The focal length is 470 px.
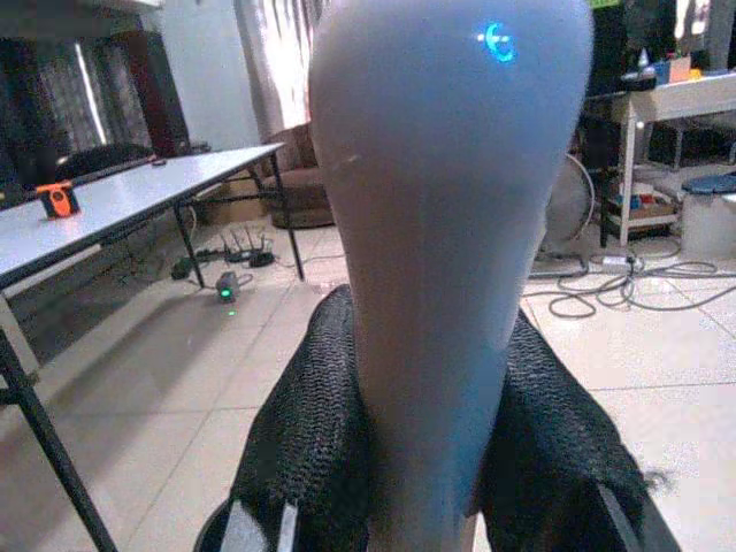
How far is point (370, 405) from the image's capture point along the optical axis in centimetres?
6.1

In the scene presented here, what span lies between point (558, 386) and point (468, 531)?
28mm

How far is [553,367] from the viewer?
0.221 ft

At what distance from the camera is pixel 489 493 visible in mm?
69

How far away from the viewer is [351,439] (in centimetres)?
6.1

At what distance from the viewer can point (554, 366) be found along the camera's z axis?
0.068m

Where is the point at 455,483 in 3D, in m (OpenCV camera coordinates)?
(0.012, 0.028, 0.064)

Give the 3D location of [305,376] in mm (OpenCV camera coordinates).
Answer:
(-9, 14, 66)

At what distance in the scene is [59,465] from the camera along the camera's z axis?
0.856 metres

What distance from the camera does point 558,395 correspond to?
0.063 m

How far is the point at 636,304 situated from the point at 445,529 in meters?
1.727

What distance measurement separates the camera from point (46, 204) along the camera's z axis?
115.1 centimetres

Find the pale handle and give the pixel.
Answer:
(444, 229)
